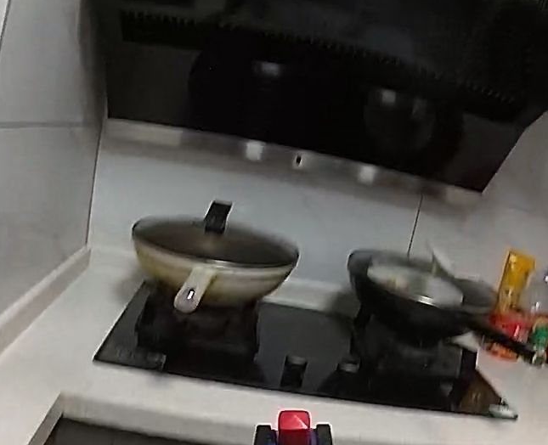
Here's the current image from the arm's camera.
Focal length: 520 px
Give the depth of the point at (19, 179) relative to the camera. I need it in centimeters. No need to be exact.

It's roughly 77 cm from the lens.

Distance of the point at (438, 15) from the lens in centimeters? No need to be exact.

Somewhere near 83 cm.

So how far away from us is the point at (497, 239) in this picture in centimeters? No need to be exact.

The point at (497, 239) sits about 129 cm away.

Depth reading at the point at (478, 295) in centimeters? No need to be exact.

Looks like 98 cm.

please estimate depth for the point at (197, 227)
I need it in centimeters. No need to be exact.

The point at (197, 227) sits about 97 cm away.

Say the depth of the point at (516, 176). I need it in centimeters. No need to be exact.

Roughly 126 cm from the viewpoint.

